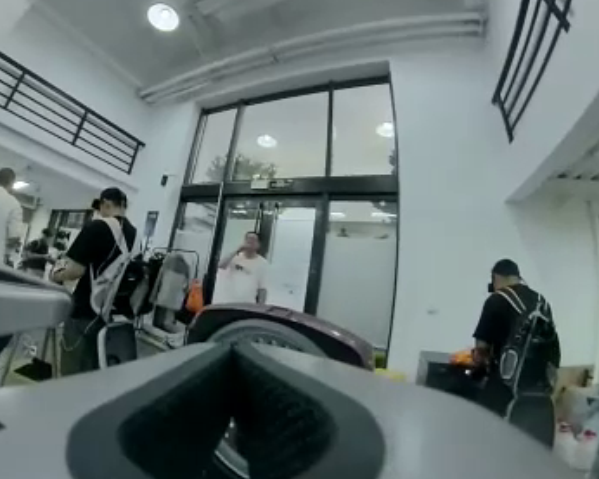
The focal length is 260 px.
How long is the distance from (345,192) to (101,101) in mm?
4569

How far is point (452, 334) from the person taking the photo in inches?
99.61

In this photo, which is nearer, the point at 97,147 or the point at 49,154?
the point at 49,154

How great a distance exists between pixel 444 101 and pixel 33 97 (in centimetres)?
586.3

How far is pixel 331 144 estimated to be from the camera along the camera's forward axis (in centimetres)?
362.2

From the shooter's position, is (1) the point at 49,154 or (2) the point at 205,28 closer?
(1) the point at 49,154

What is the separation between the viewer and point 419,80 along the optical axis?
3.120 m

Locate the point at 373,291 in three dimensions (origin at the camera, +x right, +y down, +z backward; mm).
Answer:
(870, 608, -3111)

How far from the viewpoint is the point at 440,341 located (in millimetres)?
2558

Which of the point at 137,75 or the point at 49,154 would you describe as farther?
the point at 137,75

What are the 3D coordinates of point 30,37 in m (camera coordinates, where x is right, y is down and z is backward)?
(-4.016, -3.183, -1.969)

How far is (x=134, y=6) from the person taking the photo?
2.837m

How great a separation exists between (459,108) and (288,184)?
2.451 metres

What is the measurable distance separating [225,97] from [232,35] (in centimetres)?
115.6

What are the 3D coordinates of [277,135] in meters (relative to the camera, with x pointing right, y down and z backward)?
(-0.306, -1.658, -3.985)

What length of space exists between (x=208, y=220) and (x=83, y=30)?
423.0 centimetres

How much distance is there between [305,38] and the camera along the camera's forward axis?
3223mm

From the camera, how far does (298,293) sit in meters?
3.373

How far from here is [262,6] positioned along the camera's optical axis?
2.952 m

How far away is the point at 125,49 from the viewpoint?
352.6 centimetres

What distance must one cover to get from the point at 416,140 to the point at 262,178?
2.154 m
